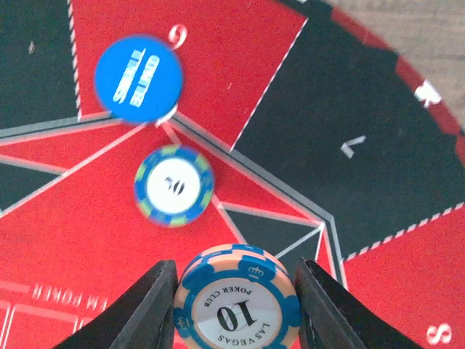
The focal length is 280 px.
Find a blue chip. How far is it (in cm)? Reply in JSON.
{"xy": [138, 72], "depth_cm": 15.6}
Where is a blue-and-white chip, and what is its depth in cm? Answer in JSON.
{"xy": [236, 301], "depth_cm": 8.6}
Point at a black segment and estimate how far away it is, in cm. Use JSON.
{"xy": [336, 91], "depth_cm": 16.2}
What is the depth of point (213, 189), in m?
0.158
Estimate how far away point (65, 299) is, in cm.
15.3
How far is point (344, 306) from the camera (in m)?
0.061
